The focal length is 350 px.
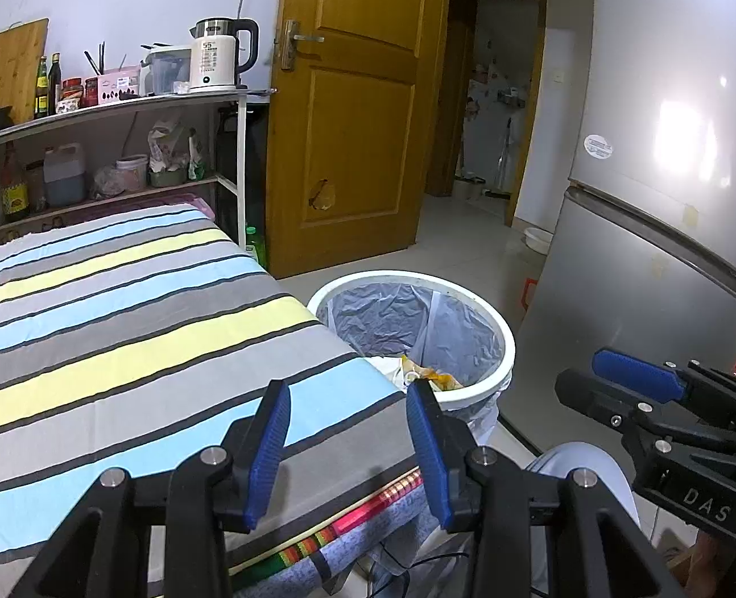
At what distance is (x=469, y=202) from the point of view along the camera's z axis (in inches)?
114.56

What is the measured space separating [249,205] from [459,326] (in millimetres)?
1042

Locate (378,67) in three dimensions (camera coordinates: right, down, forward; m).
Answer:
(0.054, -0.898, 1.144)

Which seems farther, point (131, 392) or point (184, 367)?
point (184, 367)

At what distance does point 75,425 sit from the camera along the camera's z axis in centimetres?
15.9

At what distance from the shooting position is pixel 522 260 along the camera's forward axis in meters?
1.93

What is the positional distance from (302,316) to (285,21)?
1073 mm

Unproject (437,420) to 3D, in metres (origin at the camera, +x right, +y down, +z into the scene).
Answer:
(0.020, 0.035, 0.096)

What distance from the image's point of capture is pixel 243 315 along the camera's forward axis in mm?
295

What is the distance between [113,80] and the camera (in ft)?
2.27

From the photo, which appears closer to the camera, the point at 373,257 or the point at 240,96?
the point at 240,96

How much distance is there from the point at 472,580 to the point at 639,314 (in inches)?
26.51

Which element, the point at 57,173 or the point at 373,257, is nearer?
the point at 57,173

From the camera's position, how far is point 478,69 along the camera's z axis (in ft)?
8.52

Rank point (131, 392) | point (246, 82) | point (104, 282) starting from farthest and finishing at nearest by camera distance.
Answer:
point (246, 82) → point (104, 282) → point (131, 392)

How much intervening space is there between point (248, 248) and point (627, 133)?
114.5 centimetres

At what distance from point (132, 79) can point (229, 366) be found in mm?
1071

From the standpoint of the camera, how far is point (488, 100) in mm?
2872

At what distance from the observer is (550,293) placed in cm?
67.2

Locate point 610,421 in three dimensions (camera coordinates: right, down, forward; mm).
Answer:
(100, 49, 111)

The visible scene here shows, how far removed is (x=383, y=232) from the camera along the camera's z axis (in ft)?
5.30

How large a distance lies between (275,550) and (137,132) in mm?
1444

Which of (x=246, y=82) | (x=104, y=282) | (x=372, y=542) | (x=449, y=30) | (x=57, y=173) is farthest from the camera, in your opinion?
(x=449, y=30)
